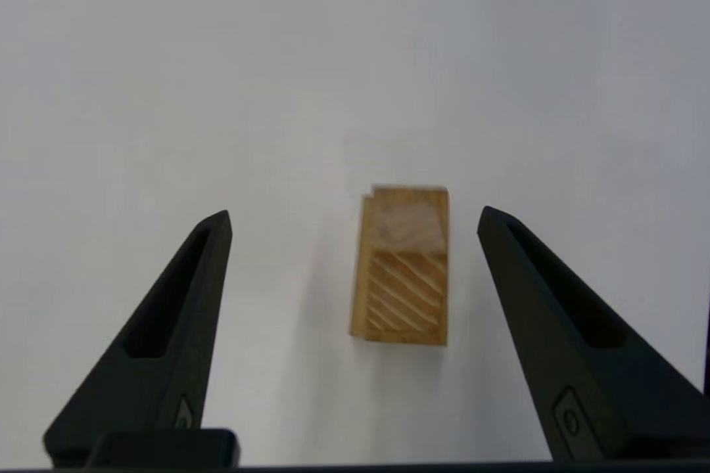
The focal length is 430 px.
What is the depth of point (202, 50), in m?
0.233
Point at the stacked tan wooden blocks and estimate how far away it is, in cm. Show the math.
Location: (405, 265)
Edge pixels: (398, 342), (407, 186)
Span in the image = sqrt((407 - 398)^2 + (342 - 186)^2) = 156 px
Real span ≈ 6.0 cm
Depth = focal length * real span / span in the image = 430 * 6.0 / 156 = 16.5 cm
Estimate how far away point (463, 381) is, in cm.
18.4
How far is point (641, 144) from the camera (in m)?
0.201
